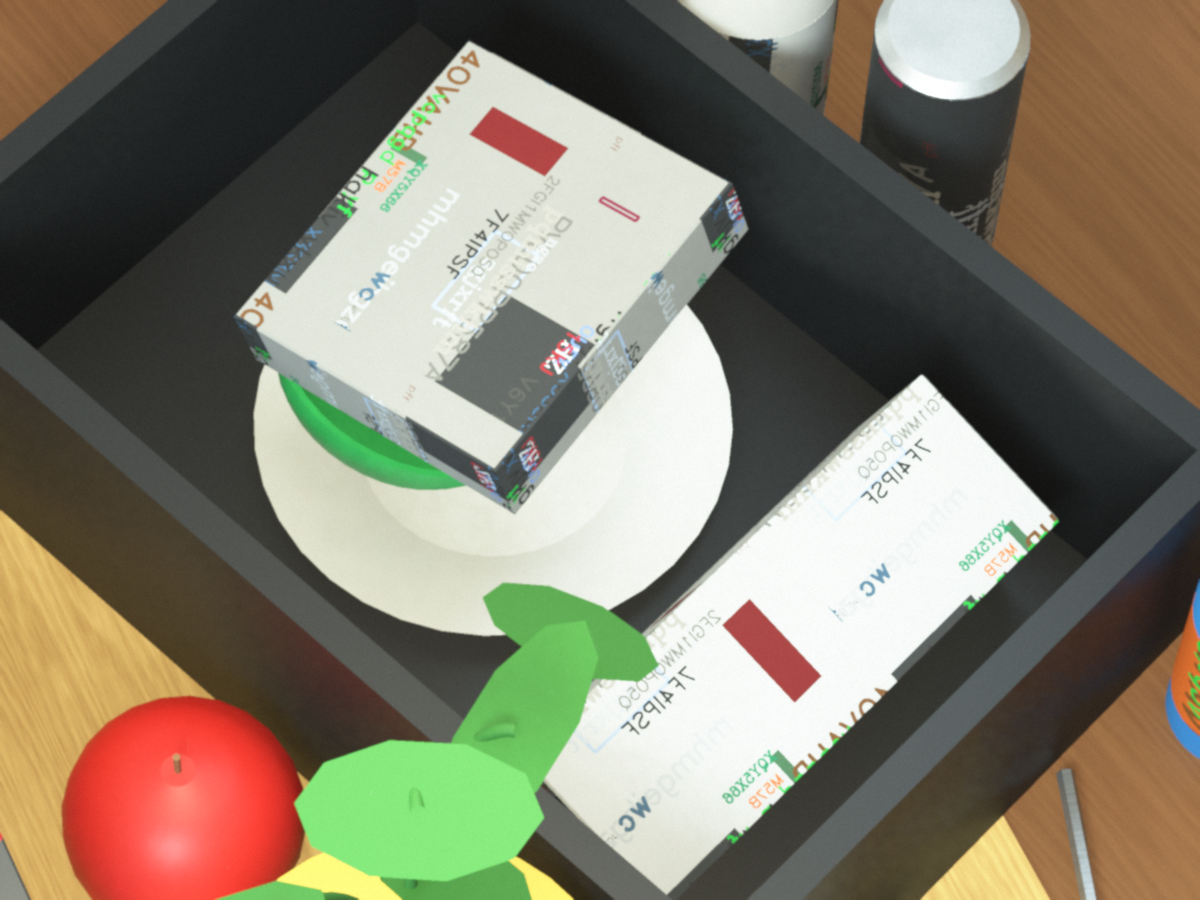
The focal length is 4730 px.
From the camera, how far is the box near x=492, y=274?
(1) 1.58 m (2) 2.70 m
Answer:
(1)
From this vantage point, how far off is the can near x=948, y=100?
(1) 2.70 m (2) 7.75 m (3) 1.60 m (4) 4.58 m
Answer:
(3)
what depth is the spot at pixel x=728, y=567 at
(1) 1.55 m (2) 2.49 m
Answer:
(1)
Depth of the spot at pixel x=233, y=710 from the viewer?
(1) 0.83 m (2) 0.44 m (3) 0.23 m (4) 1.56 m
Answer:
(4)
Estimate the distance from the camera to the spot at pixel x=570, y=140.
(1) 0.87 m (2) 1.60 m (3) 0.48 m (4) 2.93 m
Answer:
(2)
